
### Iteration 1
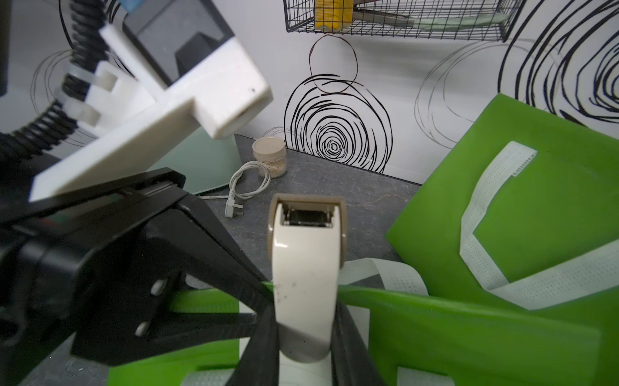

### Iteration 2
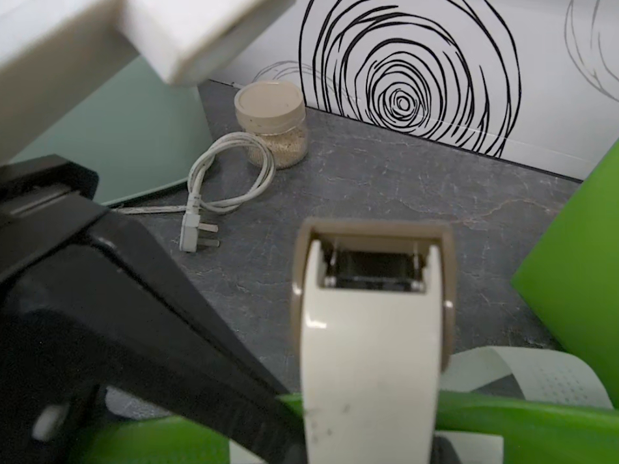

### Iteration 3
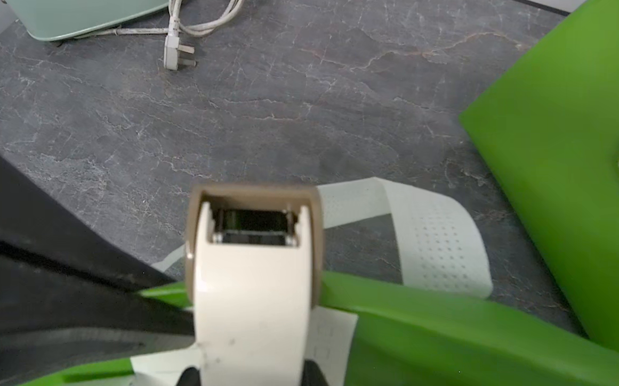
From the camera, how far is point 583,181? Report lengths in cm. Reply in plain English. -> It's about 26.6 centimetres away.
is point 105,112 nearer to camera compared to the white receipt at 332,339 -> No.
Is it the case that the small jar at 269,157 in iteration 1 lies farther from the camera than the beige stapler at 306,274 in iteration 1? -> Yes.
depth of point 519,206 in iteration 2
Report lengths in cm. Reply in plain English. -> 46.1 centimetres.
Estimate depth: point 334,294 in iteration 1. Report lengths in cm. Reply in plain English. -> Estimated at 7.2 centimetres.
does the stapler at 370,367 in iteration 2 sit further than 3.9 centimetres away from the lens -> Yes.
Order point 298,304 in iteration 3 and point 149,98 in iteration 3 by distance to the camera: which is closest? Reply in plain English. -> Going with point 298,304 in iteration 3.
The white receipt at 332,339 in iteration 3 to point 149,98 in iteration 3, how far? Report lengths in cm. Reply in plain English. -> My estimate is 37.5 centimetres.
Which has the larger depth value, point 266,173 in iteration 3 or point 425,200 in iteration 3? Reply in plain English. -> Point 266,173 in iteration 3 is the more distant one.
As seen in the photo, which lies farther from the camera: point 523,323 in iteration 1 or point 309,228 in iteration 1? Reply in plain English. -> Point 523,323 in iteration 1, I'd say.
